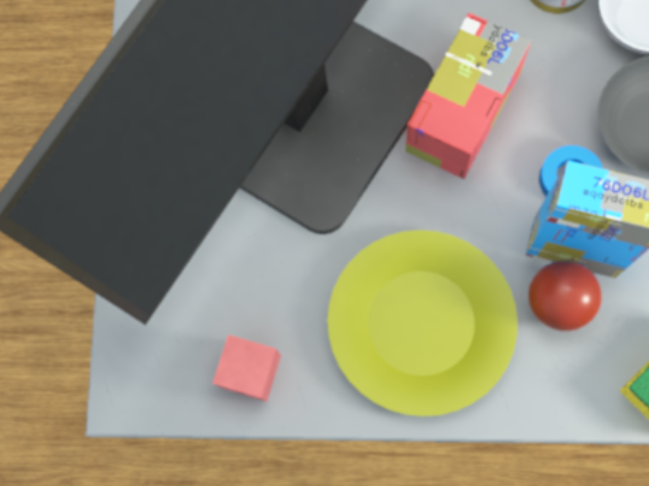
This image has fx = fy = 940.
which one is more distant the ball seen at [564, 295] or point [174, 455]
Return JSON.
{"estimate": "point [174, 455]"}
Find the depth of point [467, 370]. Report lengths in centimeters. Return JSON.
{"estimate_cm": 91.5}
I want to know how far point [627, 393] is from the camera. Report lengths in centimeters. Return JSON.
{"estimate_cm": 89.4}
